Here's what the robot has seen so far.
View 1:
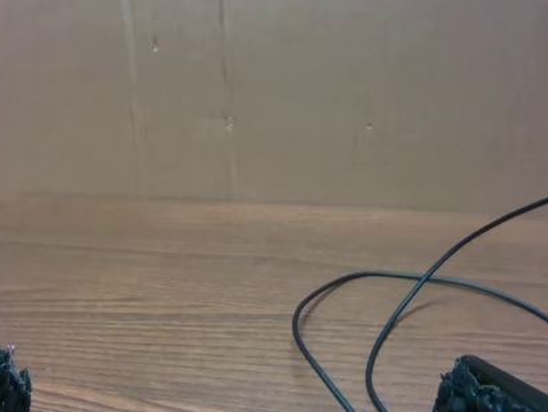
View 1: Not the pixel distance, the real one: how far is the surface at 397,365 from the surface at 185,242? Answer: About 29.4 cm
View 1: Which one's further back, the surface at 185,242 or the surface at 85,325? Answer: The surface at 185,242
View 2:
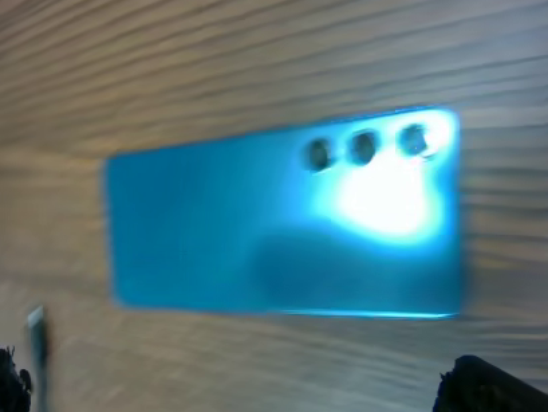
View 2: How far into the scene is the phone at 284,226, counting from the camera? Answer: About 17.6 cm
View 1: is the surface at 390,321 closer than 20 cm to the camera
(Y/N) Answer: N
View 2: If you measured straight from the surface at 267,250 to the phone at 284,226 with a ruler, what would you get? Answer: About 1.3 cm
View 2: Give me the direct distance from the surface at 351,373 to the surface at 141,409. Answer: About 11.5 cm
